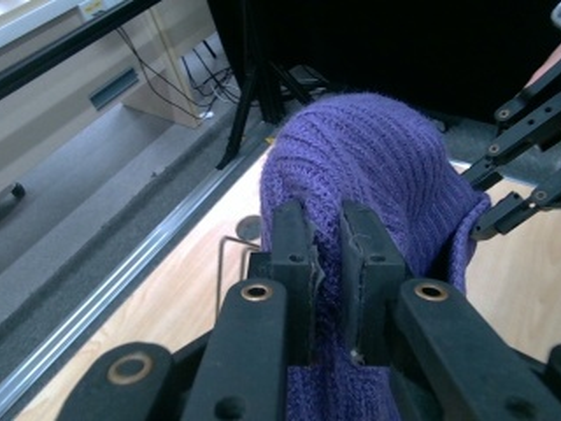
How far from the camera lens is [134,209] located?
1.487 metres

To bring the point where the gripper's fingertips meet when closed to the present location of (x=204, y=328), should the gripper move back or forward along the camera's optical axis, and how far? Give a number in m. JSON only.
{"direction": "forward", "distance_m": 0.374}

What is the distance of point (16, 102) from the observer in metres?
1.149

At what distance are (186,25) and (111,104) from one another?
466 mm

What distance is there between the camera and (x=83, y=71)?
1.276 meters

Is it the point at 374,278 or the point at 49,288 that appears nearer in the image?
the point at 374,278

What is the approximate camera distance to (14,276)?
137.0 cm

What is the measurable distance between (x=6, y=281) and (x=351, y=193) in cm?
163.0

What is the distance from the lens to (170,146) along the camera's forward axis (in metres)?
1.711

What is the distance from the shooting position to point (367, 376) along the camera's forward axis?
0.317 feet

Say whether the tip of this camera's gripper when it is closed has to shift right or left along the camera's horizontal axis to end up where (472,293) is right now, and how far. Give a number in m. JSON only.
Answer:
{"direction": "right", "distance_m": 0.221}

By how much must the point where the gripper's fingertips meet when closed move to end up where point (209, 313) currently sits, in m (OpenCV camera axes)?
(-0.103, 0.128, 0.388)

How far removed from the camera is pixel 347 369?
0.096 meters

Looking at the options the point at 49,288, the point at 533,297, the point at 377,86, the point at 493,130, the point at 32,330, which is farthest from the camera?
the point at 377,86

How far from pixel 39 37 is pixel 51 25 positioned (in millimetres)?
56

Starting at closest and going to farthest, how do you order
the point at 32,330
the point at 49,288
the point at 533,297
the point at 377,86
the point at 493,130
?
the point at 533,297
the point at 32,330
the point at 49,288
the point at 493,130
the point at 377,86

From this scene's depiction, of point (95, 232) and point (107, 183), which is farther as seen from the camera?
point (107, 183)

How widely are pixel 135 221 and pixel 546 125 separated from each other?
4.648 ft

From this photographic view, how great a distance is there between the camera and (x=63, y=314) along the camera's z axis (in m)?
1.236

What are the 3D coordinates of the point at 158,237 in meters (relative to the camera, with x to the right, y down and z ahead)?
(-0.442, 0.099, 1.380)

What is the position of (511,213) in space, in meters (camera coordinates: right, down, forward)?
(0.134, 0.002, 0.219)

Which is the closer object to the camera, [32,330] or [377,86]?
[32,330]

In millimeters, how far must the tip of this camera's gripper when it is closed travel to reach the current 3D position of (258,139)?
1581

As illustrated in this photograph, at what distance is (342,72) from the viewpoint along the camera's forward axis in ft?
5.361

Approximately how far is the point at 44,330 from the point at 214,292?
0.997 metres

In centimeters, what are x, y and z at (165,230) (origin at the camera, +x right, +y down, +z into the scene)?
(-42.2, 7.4, 139.9)

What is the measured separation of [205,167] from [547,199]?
1463mm
